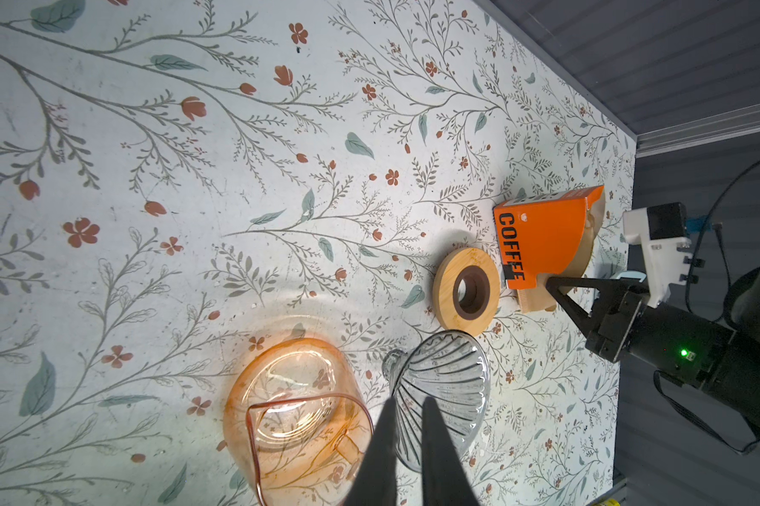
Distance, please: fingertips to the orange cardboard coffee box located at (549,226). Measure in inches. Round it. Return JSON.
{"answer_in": 12}
